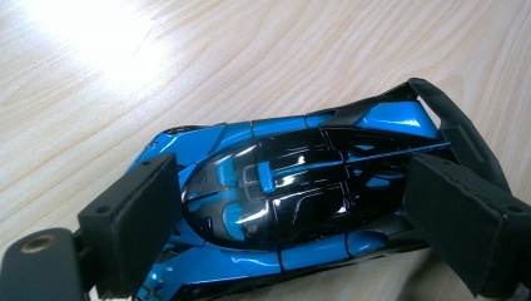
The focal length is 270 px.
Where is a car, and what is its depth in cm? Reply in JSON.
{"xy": [292, 181], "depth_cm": 9.4}
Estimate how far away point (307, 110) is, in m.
0.152
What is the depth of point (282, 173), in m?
0.095
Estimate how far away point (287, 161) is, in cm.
9.8
